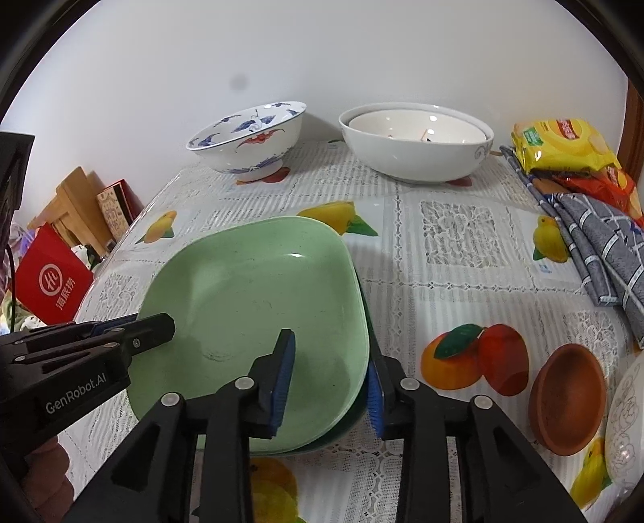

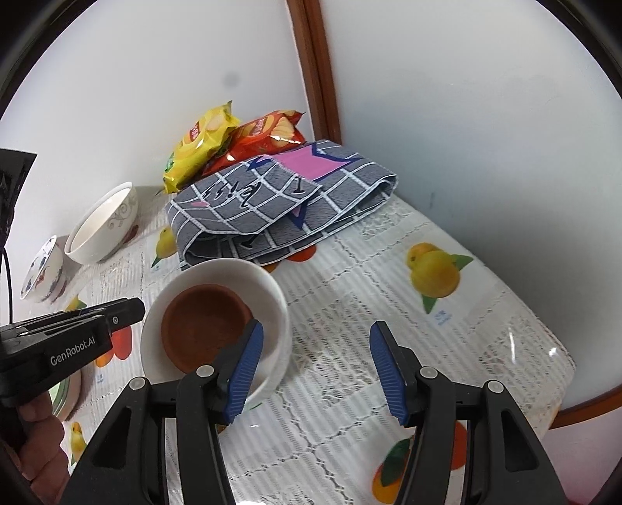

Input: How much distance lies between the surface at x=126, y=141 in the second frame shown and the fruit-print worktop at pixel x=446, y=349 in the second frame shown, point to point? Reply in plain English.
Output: Just about 0.622m.
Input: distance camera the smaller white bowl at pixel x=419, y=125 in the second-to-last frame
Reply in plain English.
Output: Approximately 0.308m.
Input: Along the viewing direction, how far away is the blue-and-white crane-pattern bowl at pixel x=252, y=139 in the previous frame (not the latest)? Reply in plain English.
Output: About 0.243m.
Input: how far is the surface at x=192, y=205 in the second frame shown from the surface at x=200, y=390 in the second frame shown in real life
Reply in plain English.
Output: They're about 0.263m apart.
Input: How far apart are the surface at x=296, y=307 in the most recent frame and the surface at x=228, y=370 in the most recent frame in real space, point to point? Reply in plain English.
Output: Close to 0.138m.
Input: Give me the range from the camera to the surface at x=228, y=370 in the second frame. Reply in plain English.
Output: Roughly 0.077m.
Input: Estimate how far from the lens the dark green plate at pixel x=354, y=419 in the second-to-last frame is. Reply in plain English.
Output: Around 0.088m.
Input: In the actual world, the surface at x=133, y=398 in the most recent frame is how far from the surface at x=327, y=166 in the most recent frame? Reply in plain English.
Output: It comes to 0.305m.
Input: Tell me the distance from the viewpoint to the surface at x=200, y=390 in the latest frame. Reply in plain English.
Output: Looks like 0.064m.
